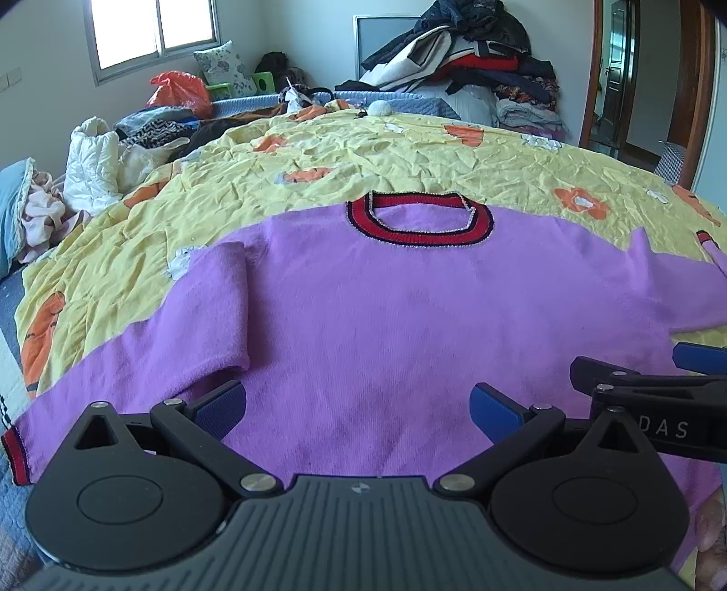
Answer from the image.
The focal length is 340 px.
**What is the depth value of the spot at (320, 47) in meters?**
2.17 meters

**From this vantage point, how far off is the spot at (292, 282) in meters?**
0.31 meters

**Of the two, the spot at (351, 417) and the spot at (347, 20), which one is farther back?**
The spot at (347, 20)

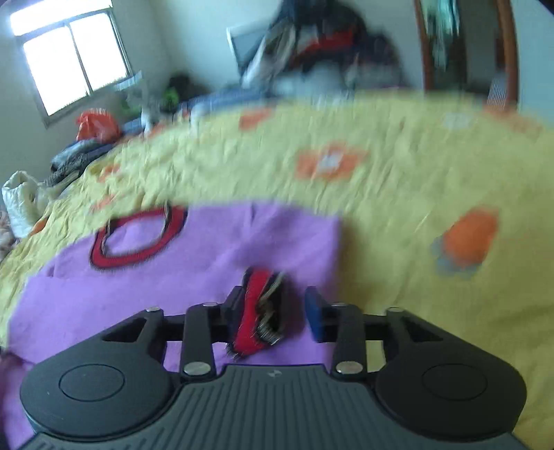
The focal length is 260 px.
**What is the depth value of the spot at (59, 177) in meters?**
0.77 meters

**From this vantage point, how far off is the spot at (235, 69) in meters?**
2.24 meters

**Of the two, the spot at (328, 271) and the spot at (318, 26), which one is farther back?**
The spot at (318, 26)

